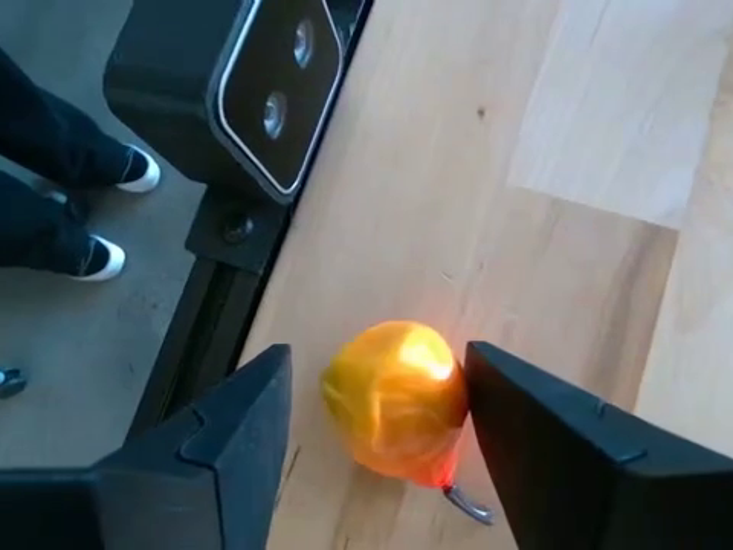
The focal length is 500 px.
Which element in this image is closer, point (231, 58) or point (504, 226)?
point (231, 58)

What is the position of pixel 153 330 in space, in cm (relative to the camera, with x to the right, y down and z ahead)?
(-42.5, 11.1, 96.1)

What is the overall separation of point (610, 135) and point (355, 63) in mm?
70

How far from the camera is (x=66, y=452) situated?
92.3cm

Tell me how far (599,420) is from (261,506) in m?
0.053

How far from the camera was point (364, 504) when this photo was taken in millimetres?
114

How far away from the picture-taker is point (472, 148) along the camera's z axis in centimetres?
13.1

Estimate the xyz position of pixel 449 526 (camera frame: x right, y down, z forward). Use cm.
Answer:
(1.9, 5.7, 11.2)

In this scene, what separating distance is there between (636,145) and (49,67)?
4.508 ft

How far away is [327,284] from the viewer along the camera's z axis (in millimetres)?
126

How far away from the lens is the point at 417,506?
0.372 ft

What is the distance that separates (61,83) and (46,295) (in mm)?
507

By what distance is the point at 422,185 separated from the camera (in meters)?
0.130

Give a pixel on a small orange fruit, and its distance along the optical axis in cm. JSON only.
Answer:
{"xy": [394, 401], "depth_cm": 9.4}

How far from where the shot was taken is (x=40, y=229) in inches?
31.12

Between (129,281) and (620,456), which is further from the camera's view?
(129,281)

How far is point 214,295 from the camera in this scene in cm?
13.0

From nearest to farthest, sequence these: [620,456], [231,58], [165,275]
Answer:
[620,456]
[231,58]
[165,275]
